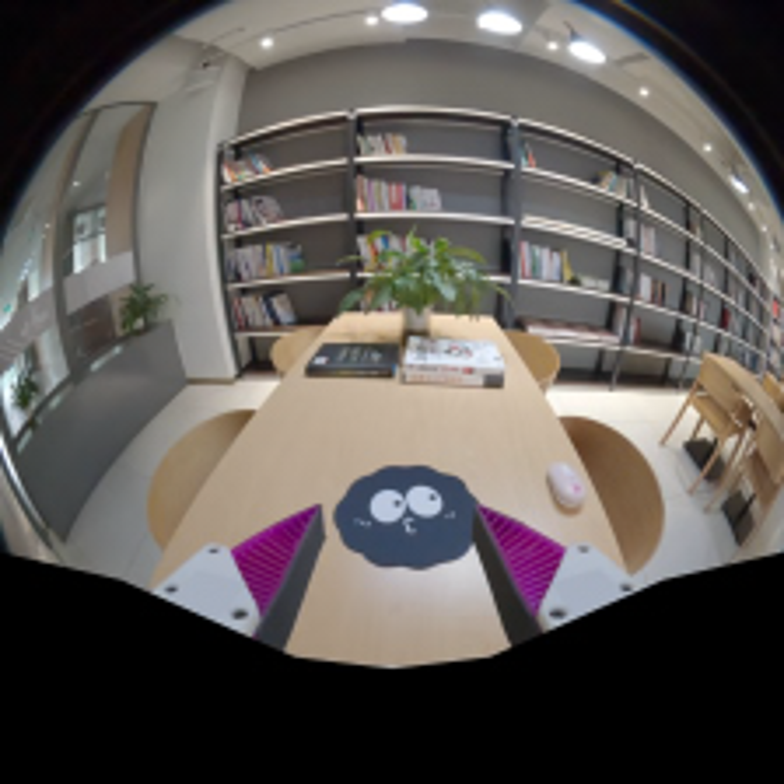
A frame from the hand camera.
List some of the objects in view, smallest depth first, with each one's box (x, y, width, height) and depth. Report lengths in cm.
- white computer mouse: [546, 462, 38, 46], 41.7 cm
- dark gray cartoon coaster: [336, 466, 140, 104], 42.9 cm
- wooden chair: [560, 416, 105, 158], 51.8 cm
- wooden chair: [147, 410, 109, 140], 61.5 cm
- white book: [402, 336, 102, 42], 81.8 cm
- green potted plant: [340, 228, 171, 104], 82.4 cm
- black book: [304, 343, 95, 35], 86.3 cm
- wooden chair: [504, 329, 56, 63], 112.4 cm
- wooden chair: [270, 326, 52, 48], 118.0 cm

